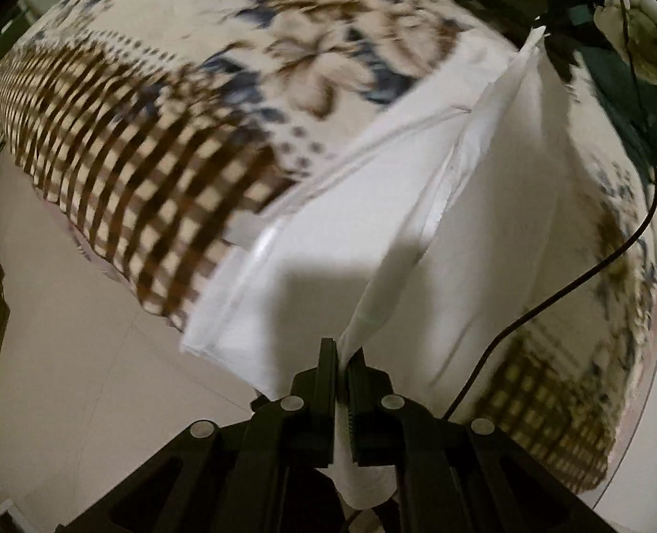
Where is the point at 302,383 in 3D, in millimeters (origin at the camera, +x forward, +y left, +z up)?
(90, 9, -39)

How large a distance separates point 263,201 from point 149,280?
11.9cm

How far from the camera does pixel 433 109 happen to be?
9.38 inches

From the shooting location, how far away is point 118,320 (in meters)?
0.662

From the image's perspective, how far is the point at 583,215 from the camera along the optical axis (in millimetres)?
246

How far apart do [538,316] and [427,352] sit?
136mm

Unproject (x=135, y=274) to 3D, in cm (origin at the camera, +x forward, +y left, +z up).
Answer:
(21.2, 16.9, -0.6)

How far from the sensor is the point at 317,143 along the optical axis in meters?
0.216

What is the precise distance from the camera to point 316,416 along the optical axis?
0.240 feet

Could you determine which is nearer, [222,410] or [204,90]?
[204,90]

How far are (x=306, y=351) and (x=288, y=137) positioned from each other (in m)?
0.167

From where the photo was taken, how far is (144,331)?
67.5cm

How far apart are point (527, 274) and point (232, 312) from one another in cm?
26.4

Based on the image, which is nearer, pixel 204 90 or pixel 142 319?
pixel 204 90

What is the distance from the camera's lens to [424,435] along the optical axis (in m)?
0.060

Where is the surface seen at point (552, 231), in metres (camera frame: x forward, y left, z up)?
(0.240, -0.240, 0.038)

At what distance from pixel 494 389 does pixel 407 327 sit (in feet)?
0.393

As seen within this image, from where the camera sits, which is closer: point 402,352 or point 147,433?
point 402,352

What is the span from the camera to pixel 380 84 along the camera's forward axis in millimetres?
235

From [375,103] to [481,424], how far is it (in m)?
0.255

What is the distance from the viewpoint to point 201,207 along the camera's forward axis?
7.89 inches
